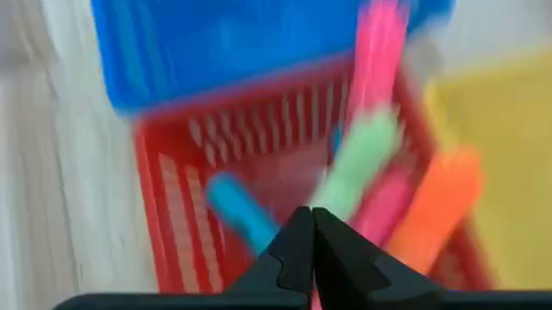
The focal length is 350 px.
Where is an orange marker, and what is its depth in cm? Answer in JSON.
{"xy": [448, 192], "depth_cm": 12.4}
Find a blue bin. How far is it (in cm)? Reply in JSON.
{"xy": [205, 25], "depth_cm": 21.1}
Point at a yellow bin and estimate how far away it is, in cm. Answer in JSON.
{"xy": [529, 109], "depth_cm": 17.9}
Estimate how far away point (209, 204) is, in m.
0.173
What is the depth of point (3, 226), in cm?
19.2
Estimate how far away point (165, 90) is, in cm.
19.3
